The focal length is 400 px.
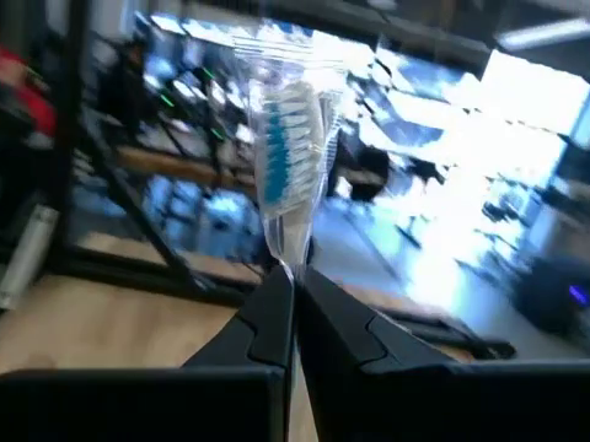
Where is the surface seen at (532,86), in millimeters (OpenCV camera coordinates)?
(2272, -1292, 3995)

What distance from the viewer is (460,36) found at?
3922 millimetres

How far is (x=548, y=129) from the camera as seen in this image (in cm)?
406.3

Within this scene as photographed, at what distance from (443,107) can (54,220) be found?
13.736ft

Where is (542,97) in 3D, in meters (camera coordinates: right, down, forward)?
(2.371, -1.189, 4.012)

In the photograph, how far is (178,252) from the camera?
0.633m

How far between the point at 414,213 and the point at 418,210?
46mm

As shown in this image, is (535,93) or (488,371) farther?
(535,93)

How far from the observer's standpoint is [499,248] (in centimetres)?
393.3

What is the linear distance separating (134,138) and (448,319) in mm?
1469

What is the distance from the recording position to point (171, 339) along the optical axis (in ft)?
1.703

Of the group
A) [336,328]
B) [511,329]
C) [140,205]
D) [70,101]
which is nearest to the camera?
[336,328]

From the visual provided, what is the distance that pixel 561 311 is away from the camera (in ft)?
9.885

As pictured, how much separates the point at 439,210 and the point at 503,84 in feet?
4.468

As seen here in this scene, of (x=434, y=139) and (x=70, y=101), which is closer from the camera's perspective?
(x=70, y=101)

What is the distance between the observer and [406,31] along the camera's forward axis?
154.02 inches

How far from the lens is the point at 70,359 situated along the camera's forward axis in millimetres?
434
